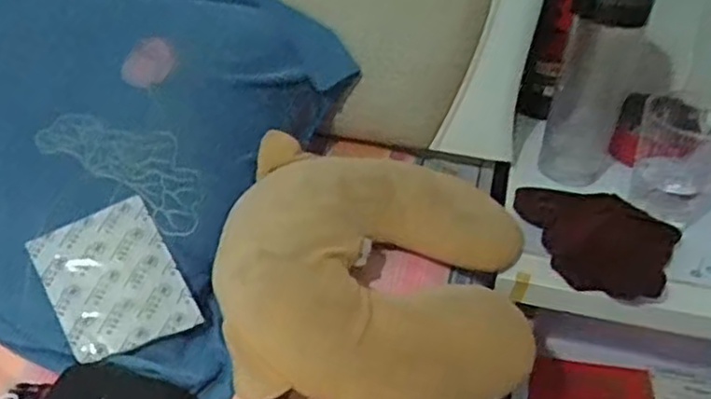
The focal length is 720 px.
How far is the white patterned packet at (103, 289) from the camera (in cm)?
59.4
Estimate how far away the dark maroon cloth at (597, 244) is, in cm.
70.6
